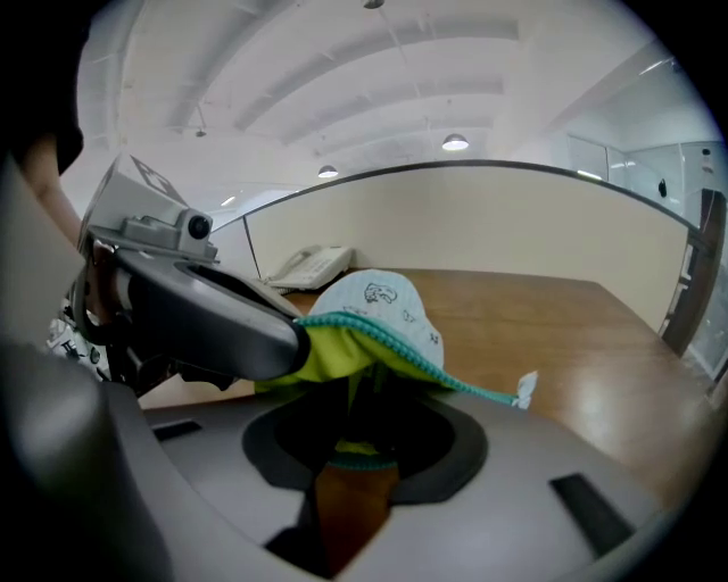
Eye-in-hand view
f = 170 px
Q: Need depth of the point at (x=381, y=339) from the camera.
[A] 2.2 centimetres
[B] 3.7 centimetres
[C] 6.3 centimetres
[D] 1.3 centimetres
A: C
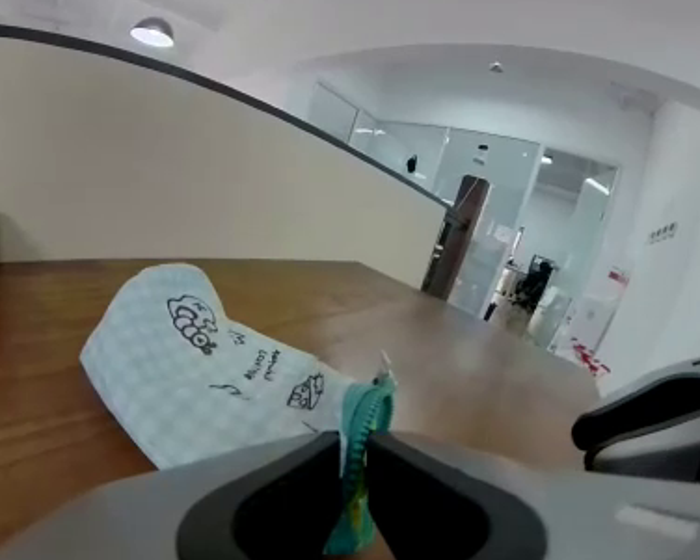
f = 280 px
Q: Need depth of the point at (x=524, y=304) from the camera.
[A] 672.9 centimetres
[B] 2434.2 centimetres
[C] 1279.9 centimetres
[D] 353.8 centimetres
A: D
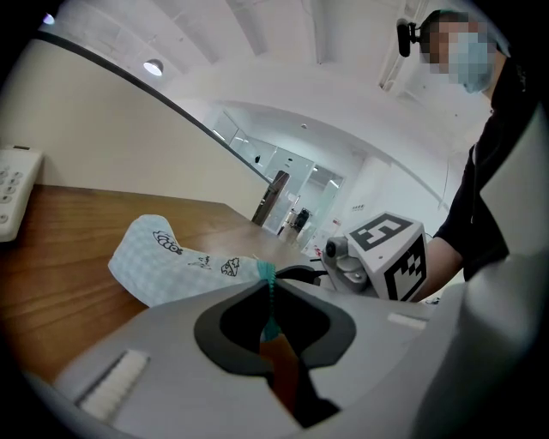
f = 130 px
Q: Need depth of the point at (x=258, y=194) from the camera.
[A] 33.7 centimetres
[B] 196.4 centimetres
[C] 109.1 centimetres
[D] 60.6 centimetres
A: C
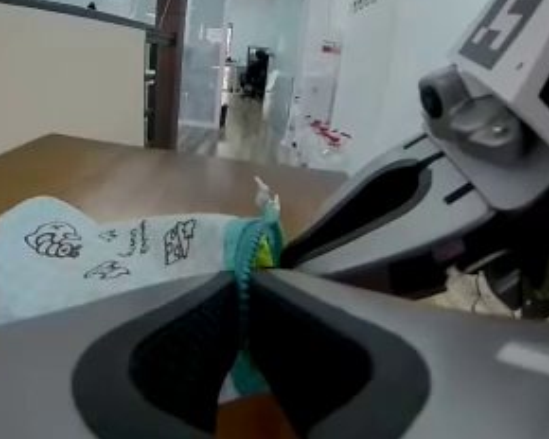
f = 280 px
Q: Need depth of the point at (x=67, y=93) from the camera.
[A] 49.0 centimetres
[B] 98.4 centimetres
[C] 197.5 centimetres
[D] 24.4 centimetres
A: A
